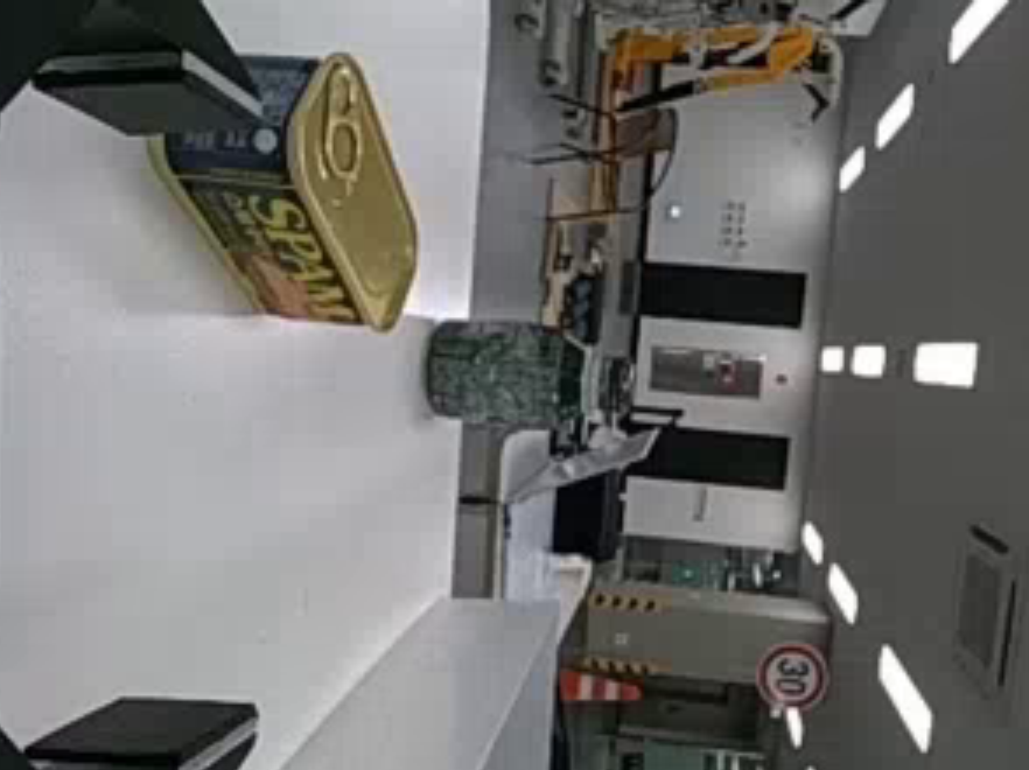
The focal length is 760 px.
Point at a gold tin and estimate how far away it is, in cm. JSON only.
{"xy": [288, 187], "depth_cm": 22.7}
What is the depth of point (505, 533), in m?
1.23
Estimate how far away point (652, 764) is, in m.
10.55
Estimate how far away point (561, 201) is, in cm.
509.2
